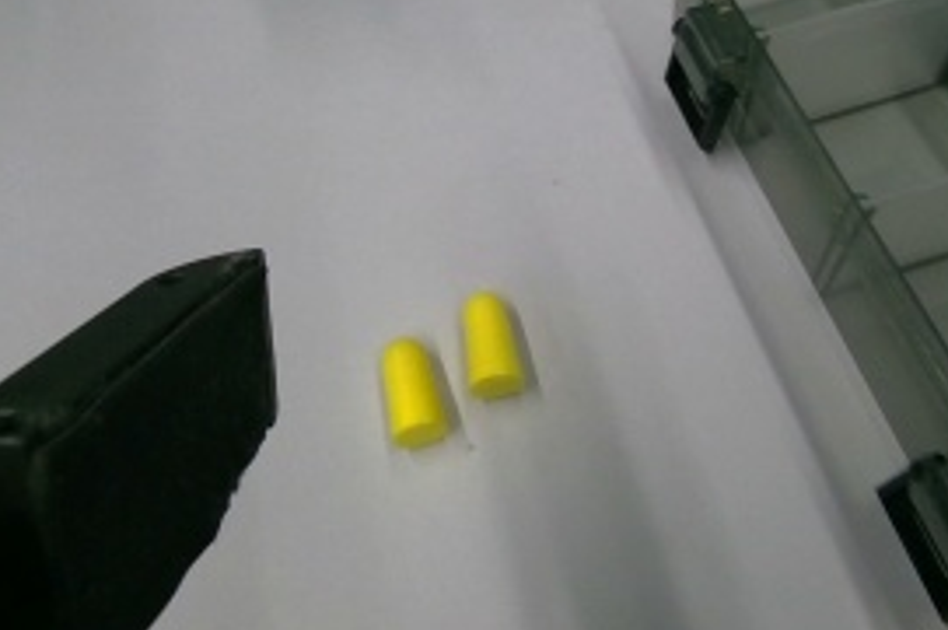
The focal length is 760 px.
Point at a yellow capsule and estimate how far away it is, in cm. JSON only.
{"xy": [414, 397], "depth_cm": 16.9}
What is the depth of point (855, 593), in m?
0.153
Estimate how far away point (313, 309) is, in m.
0.194
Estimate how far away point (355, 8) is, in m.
0.248
